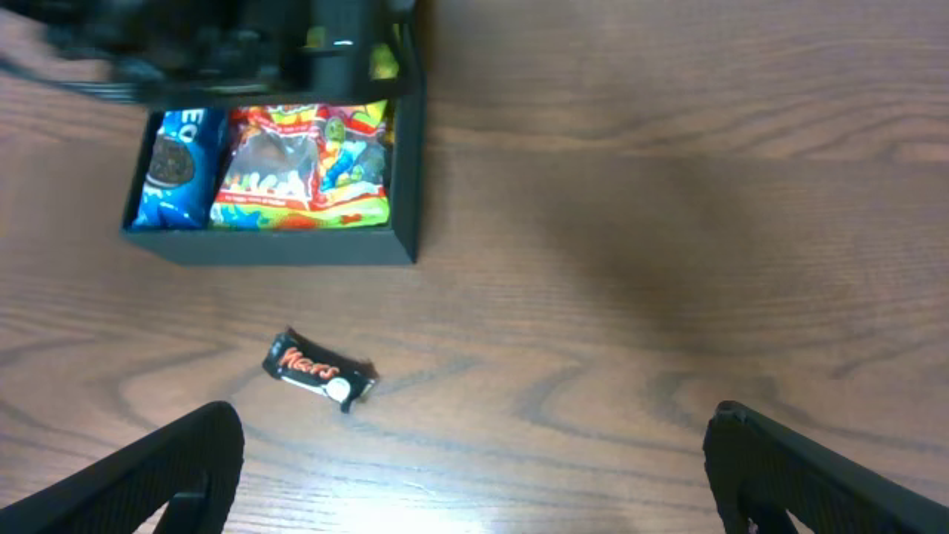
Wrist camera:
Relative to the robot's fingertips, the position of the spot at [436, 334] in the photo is higher.
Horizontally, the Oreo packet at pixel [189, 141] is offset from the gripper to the left.
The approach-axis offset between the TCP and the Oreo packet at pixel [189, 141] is 276 mm.
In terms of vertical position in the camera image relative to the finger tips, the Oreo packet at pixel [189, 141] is further up.
